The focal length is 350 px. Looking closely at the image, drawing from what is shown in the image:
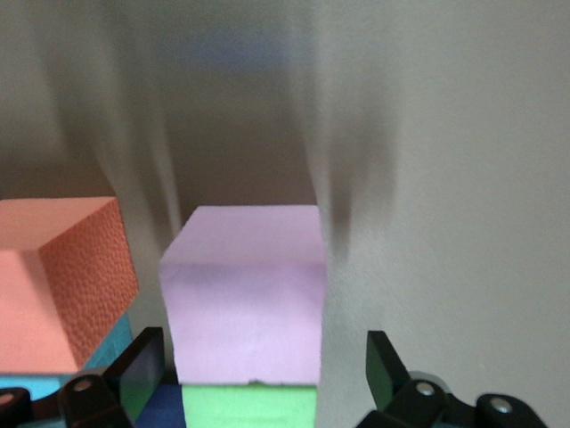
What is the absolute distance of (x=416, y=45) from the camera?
0.149 m

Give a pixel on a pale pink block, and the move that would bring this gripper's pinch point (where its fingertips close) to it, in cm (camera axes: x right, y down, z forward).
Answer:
[244, 294], offset (-0.5, -3.5, -4.0)

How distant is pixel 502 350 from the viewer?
21.3cm

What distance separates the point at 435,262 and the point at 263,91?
0.420 feet

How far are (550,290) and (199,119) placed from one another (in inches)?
8.41

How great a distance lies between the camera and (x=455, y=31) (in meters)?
0.147

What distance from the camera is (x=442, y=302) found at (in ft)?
0.656

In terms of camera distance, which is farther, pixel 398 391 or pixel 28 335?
pixel 28 335

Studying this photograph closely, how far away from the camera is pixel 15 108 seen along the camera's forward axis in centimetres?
16.1

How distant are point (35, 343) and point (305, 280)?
0.112 meters

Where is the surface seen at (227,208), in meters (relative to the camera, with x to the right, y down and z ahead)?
(-0.031, -0.005, 0.177)

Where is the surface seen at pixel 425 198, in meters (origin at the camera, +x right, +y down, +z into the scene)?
(0.070, -0.010, 0.176)

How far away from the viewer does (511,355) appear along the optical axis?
0.703ft

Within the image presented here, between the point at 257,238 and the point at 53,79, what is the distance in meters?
0.119

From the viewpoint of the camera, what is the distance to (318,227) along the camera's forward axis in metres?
0.152

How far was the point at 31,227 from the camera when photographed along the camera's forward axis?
0.143 metres

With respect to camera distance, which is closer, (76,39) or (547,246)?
(76,39)

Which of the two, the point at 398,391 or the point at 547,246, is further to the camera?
the point at 547,246
